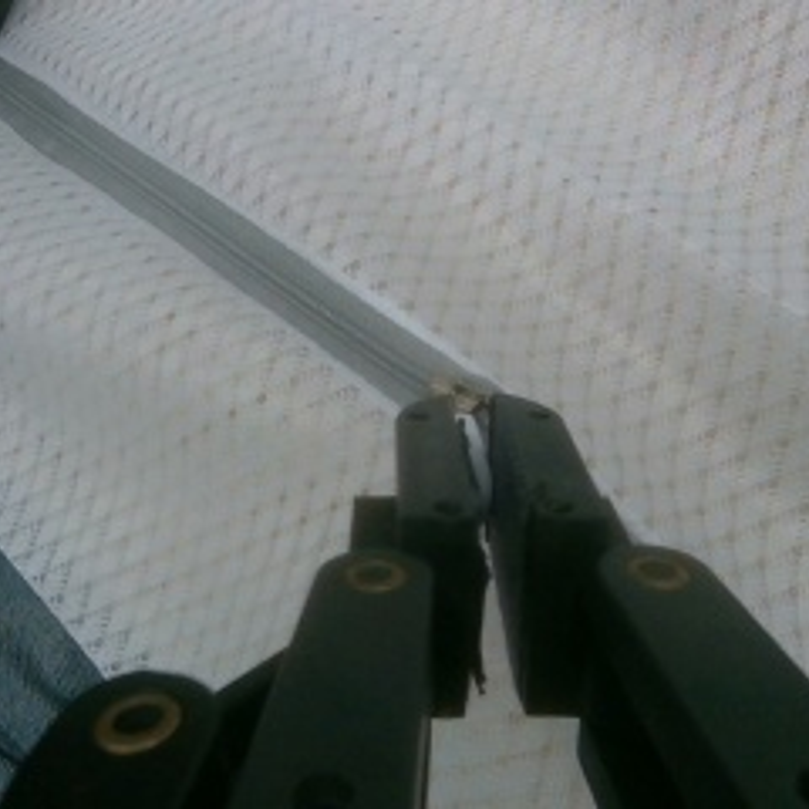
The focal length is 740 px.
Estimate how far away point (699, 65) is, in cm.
15.8
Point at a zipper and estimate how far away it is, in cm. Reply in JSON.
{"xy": [200, 220], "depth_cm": 18.9}
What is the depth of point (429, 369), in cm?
16.5
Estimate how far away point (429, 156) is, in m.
0.173
